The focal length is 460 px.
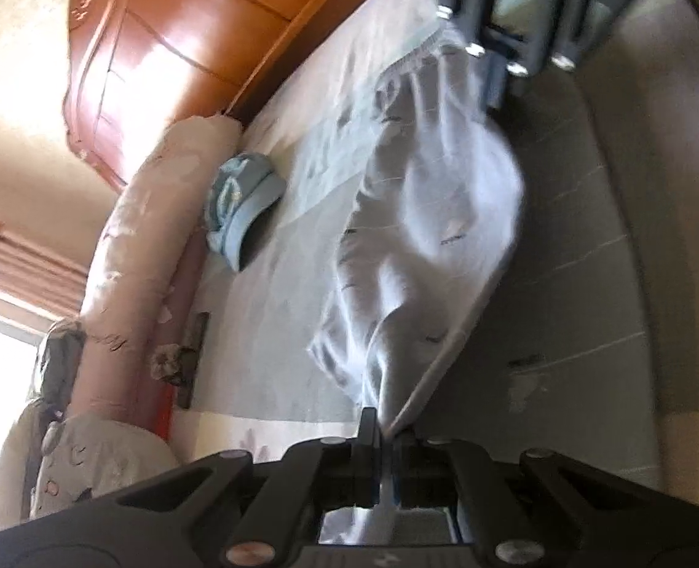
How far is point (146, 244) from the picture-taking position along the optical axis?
2.800ft

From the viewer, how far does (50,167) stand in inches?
72.24

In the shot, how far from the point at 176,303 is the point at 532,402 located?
79.9 centimetres

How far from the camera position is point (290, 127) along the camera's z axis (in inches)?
28.85

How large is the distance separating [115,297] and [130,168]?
90.3cm

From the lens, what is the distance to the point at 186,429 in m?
0.648

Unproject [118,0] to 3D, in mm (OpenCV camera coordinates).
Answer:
(-586, -710, 877)

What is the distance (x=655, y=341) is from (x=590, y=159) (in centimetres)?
10.4

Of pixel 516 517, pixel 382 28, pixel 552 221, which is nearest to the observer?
pixel 516 517

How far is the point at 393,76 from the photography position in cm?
38.2

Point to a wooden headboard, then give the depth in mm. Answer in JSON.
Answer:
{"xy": [194, 13], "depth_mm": 859}

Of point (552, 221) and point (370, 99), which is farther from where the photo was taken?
point (370, 99)

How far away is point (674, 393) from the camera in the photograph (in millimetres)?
139

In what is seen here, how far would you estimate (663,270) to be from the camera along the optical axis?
160mm

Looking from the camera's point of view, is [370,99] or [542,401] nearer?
[542,401]

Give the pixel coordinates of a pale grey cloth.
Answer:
[440,216]

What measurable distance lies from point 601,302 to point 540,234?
5.6cm

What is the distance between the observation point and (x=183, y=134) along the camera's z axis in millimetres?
984

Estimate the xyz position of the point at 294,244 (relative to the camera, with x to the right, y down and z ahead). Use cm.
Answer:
(-6.2, -4.4, 51.3)
